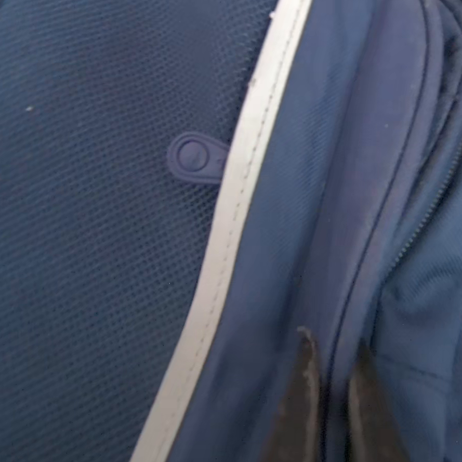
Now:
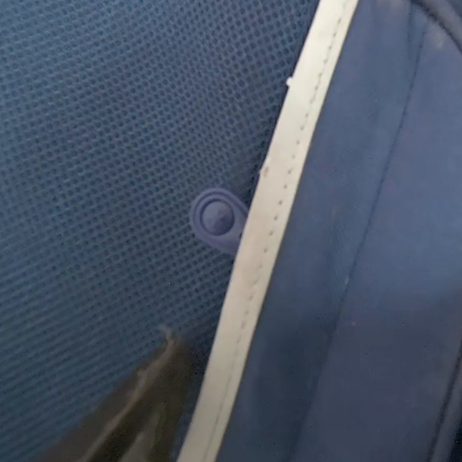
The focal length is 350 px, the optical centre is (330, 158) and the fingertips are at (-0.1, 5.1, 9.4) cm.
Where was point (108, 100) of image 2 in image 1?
[127, 46]
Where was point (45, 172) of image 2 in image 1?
[70, 100]
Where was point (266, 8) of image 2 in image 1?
out of view
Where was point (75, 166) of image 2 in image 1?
[95, 96]
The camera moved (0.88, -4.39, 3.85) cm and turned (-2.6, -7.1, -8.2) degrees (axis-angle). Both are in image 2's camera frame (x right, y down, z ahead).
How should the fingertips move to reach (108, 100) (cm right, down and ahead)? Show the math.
Match in image 1: (127, 46)
Lens distortion: small
Without the rotation = (127, 46) rotated by (2.6, 7.1, 8.2) degrees = (196, 12)
Disparity in x = 196 - 108 = 88 px
Pixels from centre = 196 - 330 = -134 px
Depth = (focal length * move right - pixels from centre * move ahead) / disparity = (350 * 0.88 - (-134) * 3.85) / 88 = (308 - (-515.9)) / 88 = 823.9 / 88 = 9.4 cm
Right of the camera = (x - centre x) * depth / focal length = (108 - 330) * 9.4 / 350 = -6.0 cm
Down from the camera = (y - centre y) * depth / focal length = (100 - 158) * 9.4 / 350 = -1.6 cm
Offset = (right, down, depth) - fingertips = (-6.0, -1.6, 9.4) - (-0.1, 5.1, 9.4) = (-5.9, -6.7, 0.0) cm
If I closed now, would that point be between the fingertips? no
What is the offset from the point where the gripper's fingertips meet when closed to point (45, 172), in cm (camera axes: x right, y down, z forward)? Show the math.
Match in image 1: (70, 100)
Lens distortion: small
Without the rotation = (70, 100) rotated by (2.6, 7.1, 8.2) degrees = (141, 57)
Disparity in y = 57 - 172 = -115 px
Pixels from centre = 57 - 158 = -101 px
Depth = (focal length * move down - pixels from centre * move ahead) / disparity = (350 * (-4.39) - (-101) * 3.85) / (-115) = (-1536.5 - (-388.85)) / (-115) = -1147.65 / (-115) = 10.0 cm
Right of the camera = (x - centre x) * depth / focal length = (45 - 330) * 10.0 / 350 = -8.1 cm
Down from the camera = (y - centre y) * depth / focal length = (172 - 158) * 10.0 / 350 = 0.4 cm
Offset = (right, down, depth) - fingertips = (-8.1, 0.4, 10.0) - (-0.1, 5.1, 9.4) = (-8.0, -4.7, 0.6) cm
If I closed now, would that point be between the fingertips? no
